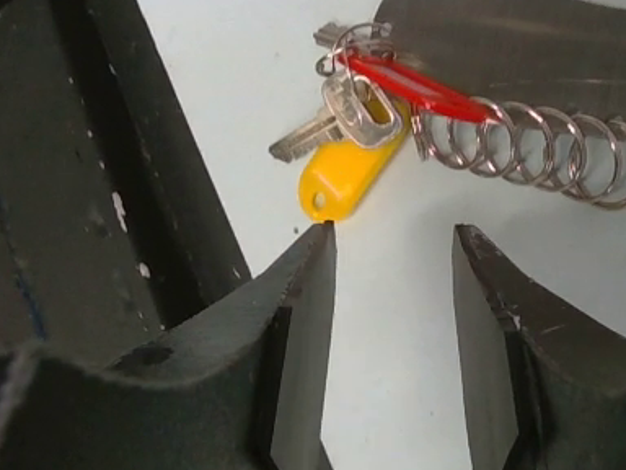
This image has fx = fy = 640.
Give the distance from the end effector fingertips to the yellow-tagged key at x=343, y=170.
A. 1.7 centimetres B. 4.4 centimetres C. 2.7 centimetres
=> B. 4.4 centimetres
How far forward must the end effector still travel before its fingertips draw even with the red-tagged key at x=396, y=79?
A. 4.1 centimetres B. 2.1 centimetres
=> A. 4.1 centimetres
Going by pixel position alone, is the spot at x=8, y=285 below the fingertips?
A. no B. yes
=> B. yes
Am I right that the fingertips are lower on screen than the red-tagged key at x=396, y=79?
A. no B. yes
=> B. yes
